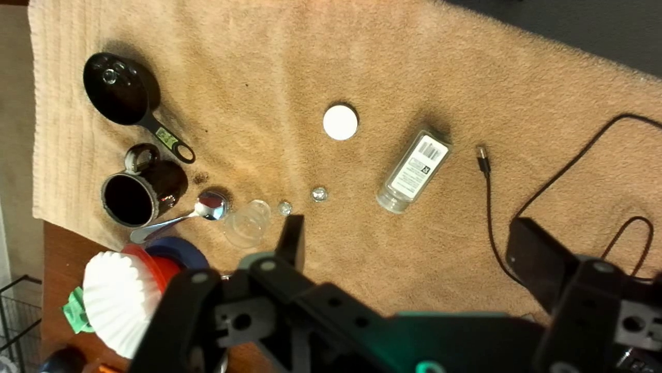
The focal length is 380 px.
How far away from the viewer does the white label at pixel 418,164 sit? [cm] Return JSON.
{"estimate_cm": 42.3}

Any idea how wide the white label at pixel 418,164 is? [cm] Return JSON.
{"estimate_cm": 3.1}

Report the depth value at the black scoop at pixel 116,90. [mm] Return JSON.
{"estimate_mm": 508}

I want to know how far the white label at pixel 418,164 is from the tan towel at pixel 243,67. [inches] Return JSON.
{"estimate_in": 9.6}

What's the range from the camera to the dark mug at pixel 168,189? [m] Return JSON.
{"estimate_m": 0.500}

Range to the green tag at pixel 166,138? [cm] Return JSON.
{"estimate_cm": 48.7}

